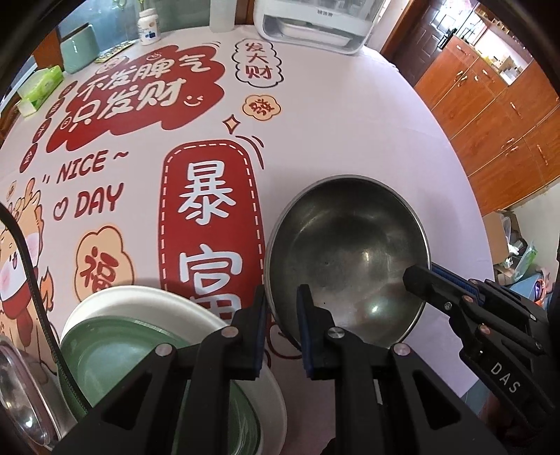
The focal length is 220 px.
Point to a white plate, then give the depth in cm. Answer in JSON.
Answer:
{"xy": [139, 298], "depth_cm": 13.8}

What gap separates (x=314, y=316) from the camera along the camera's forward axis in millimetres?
91

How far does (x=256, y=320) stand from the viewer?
3.50 inches

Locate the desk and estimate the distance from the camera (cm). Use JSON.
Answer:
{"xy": [350, 122], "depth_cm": 26.5}

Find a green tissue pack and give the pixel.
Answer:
(40, 83)

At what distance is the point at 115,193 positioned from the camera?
0.176 meters

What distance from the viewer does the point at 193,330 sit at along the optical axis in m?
0.142

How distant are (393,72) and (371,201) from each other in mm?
551

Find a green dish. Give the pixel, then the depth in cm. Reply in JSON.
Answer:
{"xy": [116, 346], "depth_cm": 10.7}

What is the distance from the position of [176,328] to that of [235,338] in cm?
9.7

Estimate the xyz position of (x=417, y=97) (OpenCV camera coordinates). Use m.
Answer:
(0.344, -0.348, 0.365)

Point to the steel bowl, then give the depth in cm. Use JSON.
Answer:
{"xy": [346, 259], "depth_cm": 14.1}

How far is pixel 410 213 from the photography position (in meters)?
0.124

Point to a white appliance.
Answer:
[311,25]

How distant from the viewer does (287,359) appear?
0.539 ft

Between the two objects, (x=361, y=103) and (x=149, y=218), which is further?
(x=361, y=103)

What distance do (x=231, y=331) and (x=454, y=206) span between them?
373mm

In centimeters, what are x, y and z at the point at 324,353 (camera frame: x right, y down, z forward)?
(1.7, 4.3, 7.0)

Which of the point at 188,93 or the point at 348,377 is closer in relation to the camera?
the point at 348,377

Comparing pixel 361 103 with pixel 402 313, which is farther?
pixel 361 103

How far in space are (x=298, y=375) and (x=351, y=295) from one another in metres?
0.090

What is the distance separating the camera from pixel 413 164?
267 mm

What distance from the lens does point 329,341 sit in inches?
2.88
